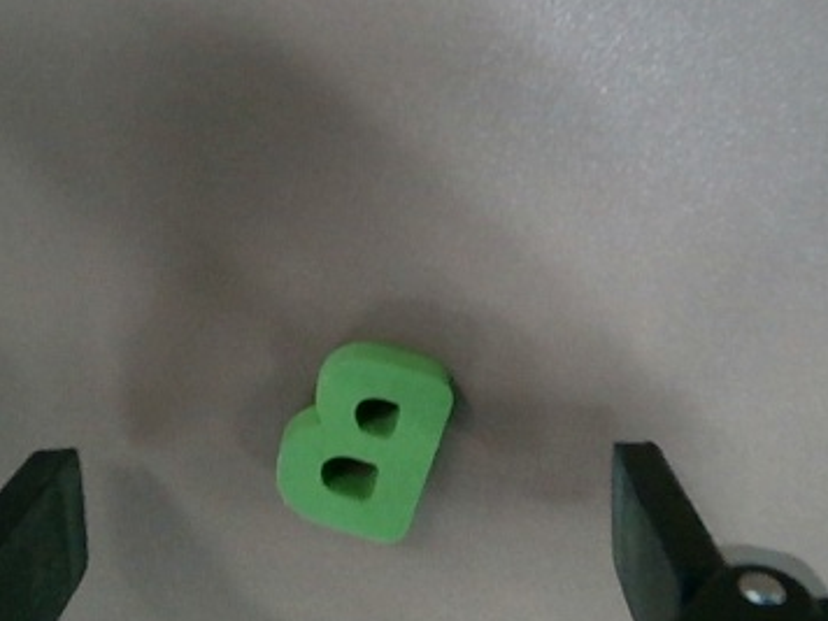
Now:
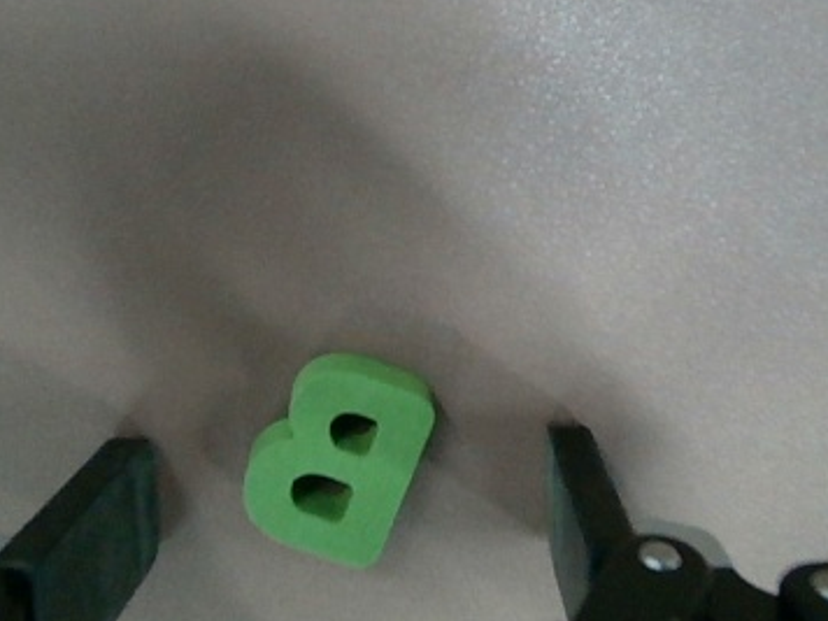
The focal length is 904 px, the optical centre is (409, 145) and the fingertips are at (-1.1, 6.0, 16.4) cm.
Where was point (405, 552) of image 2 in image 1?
[431, 526]
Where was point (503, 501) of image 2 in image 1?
[522, 475]
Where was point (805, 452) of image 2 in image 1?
[812, 418]
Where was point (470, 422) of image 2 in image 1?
[488, 401]
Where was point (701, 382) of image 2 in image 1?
[706, 355]
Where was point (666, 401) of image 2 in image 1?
[673, 374]
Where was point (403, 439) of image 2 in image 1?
[424, 420]
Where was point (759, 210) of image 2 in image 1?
[755, 189]
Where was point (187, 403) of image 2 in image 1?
[215, 392]
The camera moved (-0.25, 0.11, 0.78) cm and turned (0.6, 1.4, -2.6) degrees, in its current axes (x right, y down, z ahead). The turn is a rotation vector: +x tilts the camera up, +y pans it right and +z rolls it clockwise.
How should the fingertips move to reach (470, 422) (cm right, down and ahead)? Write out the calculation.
Match in image 1: (488, 401)
Lens distortion: small, but the shift is too small to rely on once the turn is undone
Estimated depth ≈ 14.6 cm
Right of the camera = (x - centre x) · depth / focal length = (470 - 409) · 14.6 / 904 = 1.0 cm
Down from the camera = (y - centre y) · depth / focal length = (422 - 145) · 14.6 / 904 = 4.5 cm
From the fingertips = (right, down, depth) - fingertips = (1.0, 4.5, 14.6) - (-1.1, 6.0, 16.4) = (2.1, -1.5, -1.8) cm
Between the fingers? maybe
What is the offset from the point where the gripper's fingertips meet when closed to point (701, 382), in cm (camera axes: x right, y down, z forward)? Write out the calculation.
Match in image 1: (706, 355)
Lens distortion: small
Corrected for the turn = (706, 355) rotated by (-0.6, -1.4, 2.6) degrees = (672, 376)
Disparity in x = 672 - 701 = -29 px
Pixels from centre = 672 - 409 = 263 px
Depth = (focal length · move right - pixels from centre · move ahead) / disparity = (904 · (-0.25) - 263 · 0.78) / (-29) = (-226 - 205.14) / (-29) = -431.14 / (-29) = 14.9 cm
Right of the camera = (x - centre x) · depth / focal length = (701 - 409) · 14.9 / 904 = 4.8 cm
Down from the camera = (y - centre y) · depth / focal length = (382 - 145) · 14.9 / 904 = 3.9 cm
From the fingertips = (right, down, depth) - fingertips = (4.8, 3.9, 14.9) - (-1.1, 6.0, 16.4) = (5.9, -2.1, -1.5) cm
Between the fingers? no
